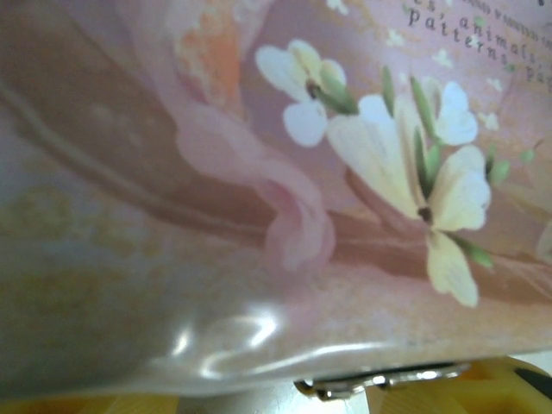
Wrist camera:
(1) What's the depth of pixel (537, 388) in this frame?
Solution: 2.3 in
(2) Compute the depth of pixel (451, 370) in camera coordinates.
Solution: 2.7 in
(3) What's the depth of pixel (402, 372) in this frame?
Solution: 2.6 in
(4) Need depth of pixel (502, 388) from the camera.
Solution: 2.3 in
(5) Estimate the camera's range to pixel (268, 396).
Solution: 4.3 in
